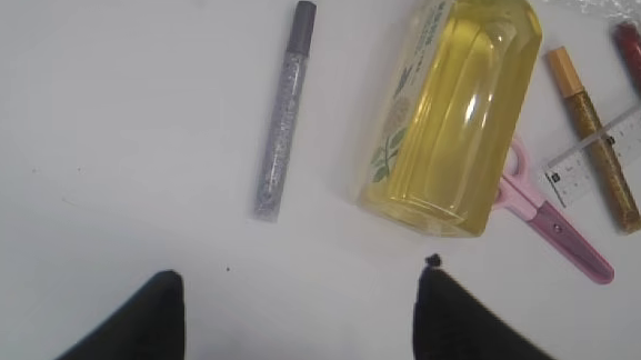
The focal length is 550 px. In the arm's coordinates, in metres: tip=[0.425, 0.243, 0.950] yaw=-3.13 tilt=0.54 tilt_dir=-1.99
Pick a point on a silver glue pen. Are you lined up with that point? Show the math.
Silver glue pen: at (279, 145)
Spot straight below the gripper: (213, 269)
Error right in the image ≈ 0.034 m
Error up in the image ≈ 0.068 m
Image right, in the arm's axes = (cos(yaw), sin(yaw)) = (cos(-3.13), sin(-3.13)) = (-1.000, -0.012)
Image up, in the arm's axes = (-sin(yaw), cos(yaw)) = (0.012, -1.000)
Move = error right × image right + error up × image up = 0.034 × (-1.000, -0.012) + 0.068 × (0.012, -1.000) = (-0.033, -0.068) m
Target = tip + move = (0.425, 0.243) + (-0.033, -0.068) = (0.392, 0.175) m
Length of the move = √((-0.033)² + (-0.068)²) = 0.076 m
Lined up (within 0.02 m)? 0.076 ≥ 0.02, so no
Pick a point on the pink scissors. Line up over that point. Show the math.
Pink scissors: at (520, 197)
Spot straight below the gripper: (213, 269)
Error right in the image ≈ 0.186 m
Error up in the image ≈ 0.043 m
Image right, in the arm's axes = (cos(yaw), sin(yaw)) = (cos(-3.13), sin(-3.13)) = (-1.000, -0.012)
Image up, in the arm's axes = (-sin(yaw), cos(yaw)) = (0.012, -1.000)
Move = error right × image right + error up × image up = 0.186 × (-1.000, -0.012) + 0.043 × (0.012, -1.000) = (-0.185, -0.045) m
Target = tip + move = (0.425, 0.243) + (-0.185, -0.045) = (0.240, 0.198) m
Length of the move = √((-0.185)² + (-0.045)²) = 0.190 m
Lined up before moving (within 0.02 m)? 0.190 ≥ 0.02, so no
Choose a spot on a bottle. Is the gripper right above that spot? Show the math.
Bottle: at (461, 82)
Spot straight below the gripper: (213, 269)
Error right in the image ≈ 0.119 m
Error up in the image ≈ 0.098 m
Image right, in the arm's axes = (cos(yaw), sin(yaw)) = (cos(-3.13), sin(-3.13)) = (-1.000, -0.012)
Image up, in the arm's axes = (-sin(yaw), cos(yaw)) = (0.012, -1.000)
Move = error right × image right + error up × image up = 0.119 × (-1.000, -0.012) + 0.098 × (0.012, -1.000) = (-0.118, -0.099) m
Target = tip + move = (0.425, 0.243) + (-0.118, -0.099) = (0.307, 0.144) m
Length of the move = √((-0.118)² + (-0.099)²) = 0.154 m
Lined up (within 0.02 m)? 0.154 ≥ 0.02, so no
